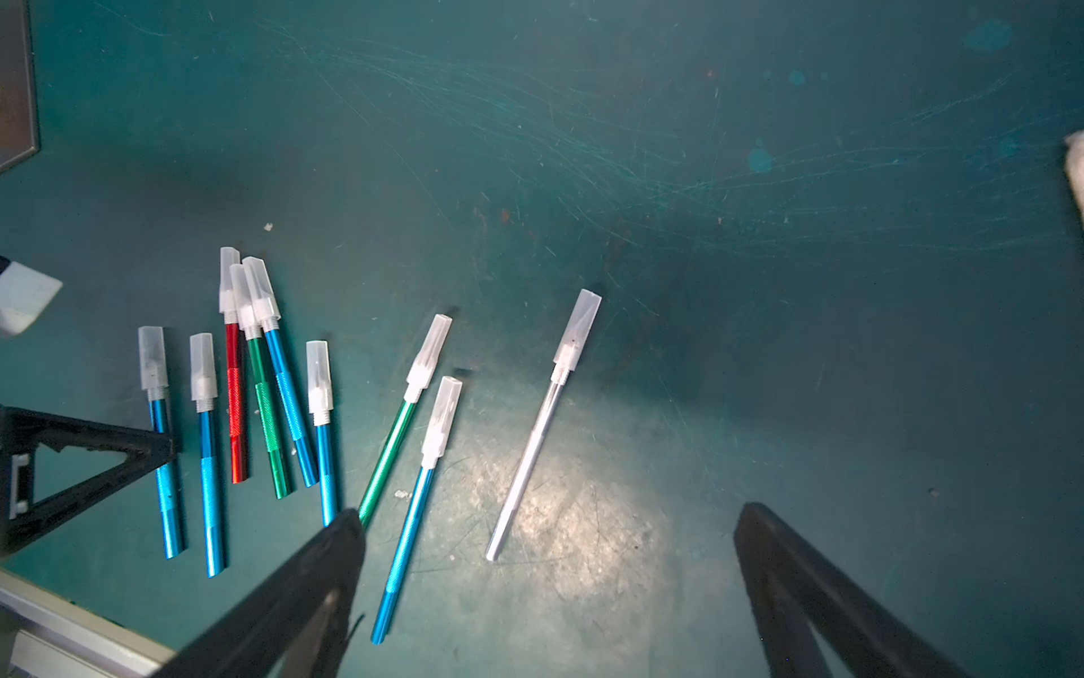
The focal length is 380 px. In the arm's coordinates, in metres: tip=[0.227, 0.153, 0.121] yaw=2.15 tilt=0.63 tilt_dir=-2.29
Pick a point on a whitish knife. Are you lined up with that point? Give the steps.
Whitish knife: at (531, 452)
Spot straight below the gripper: (583, 451)
Gap right in the image ≈ -0.029 m
Gap up in the image ≈ -0.002 m
Image right, in the arm's axes = (cos(yaw), sin(yaw)) = (cos(2.15), sin(2.15)) = (-0.547, 0.837)
Image up, in the arm's axes = (-sin(yaw), cos(yaw)) = (-0.837, -0.547)
Move = gap right * image right + gap up * image up = -0.029 * (-0.547, 0.837) + (-0.002) * (-0.837, -0.547) = (0.018, -0.023) m
New position = tip + move = (0.227, 0.153) + (0.018, -0.023) = (0.245, 0.130) m
Distance to move = sqrt(0.018^2 + (-0.023)^2) = 0.029 m
Lined up (within 0.02 m)? 0.029 >= 0.02, so no
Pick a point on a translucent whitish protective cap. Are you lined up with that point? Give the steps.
Translucent whitish protective cap: at (204, 367)
Spot straight below the gripper: (583, 451)
Gap right in the image ≈ -0.247 m
Gap up in the image ≈ 0.040 m
Image right, in the arm's axes = (cos(yaw), sin(yaw)) = (cos(2.15), sin(2.15)) = (-0.547, 0.837)
Image up, in the arm's axes = (-sin(yaw), cos(yaw)) = (-0.837, -0.547)
Move = gap right * image right + gap up * image up = -0.247 * (-0.547, 0.837) + 0.040 * (-0.837, -0.547) = (0.102, -0.229) m
New position = tip + move = (0.227, 0.153) + (0.102, -0.229) = (0.329, -0.076) m
Distance to move = sqrt(0.102^2 + (-0.229)^2) = 0.251 m
Lined up (within 0.02 m)? 0.251 >= 0.02, so no
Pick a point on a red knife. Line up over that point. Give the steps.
Red knife: at (236, 412)
Spot straight below the gripper: (583, 451)
Gap right in the image ≈ -0.222 m
Gap up in the image ≈ 0.014 m
Image right, in the arm's axes = (cos(yaw), sin(yaw)) = (cos(2.15), sin(2.15)) = (-0.547, 0.837)
Image up, in the arm's axes = (-sin(yaw), cos(yaw)) = (-0.837, -0.547)
Move = gap right * image right + gap up * image up = -0.222 * (-0.547, 0.837) + 0.014 * (-0.837, -0.547) = (0.110, -0.193) m
New position = tip + move = (0.227, 0.153) + (0.110, -0.193) = (0.337, -0.040) m
Distance to move = sqrt(0.110^2 + (-0.193)^2) = 0.222 m
Lined up to begin with (within 0.02 m)? 0.222 >= 0.02, so no
